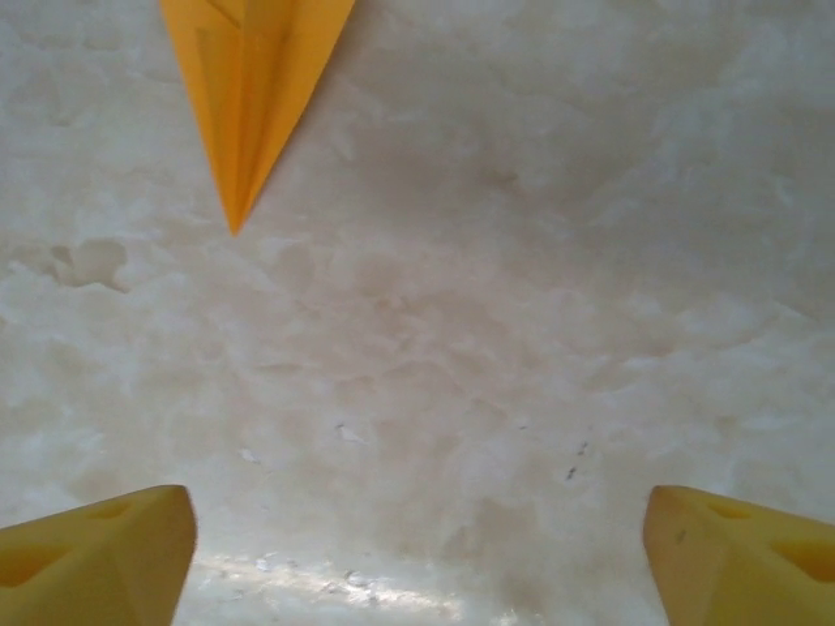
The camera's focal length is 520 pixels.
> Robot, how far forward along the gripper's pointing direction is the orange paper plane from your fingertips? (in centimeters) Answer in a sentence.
In the pointing direction, the distance still to close between the jaws and the orange paper plane is 21.0 centimeters.
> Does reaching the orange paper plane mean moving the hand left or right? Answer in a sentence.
In this image, the orange paper plane sits on the gripper's left.
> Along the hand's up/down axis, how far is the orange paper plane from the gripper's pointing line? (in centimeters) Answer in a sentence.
In the end effector frame, the vertical misalignment between the approach axis and the orange paper plane is 7.9 centimeters up.
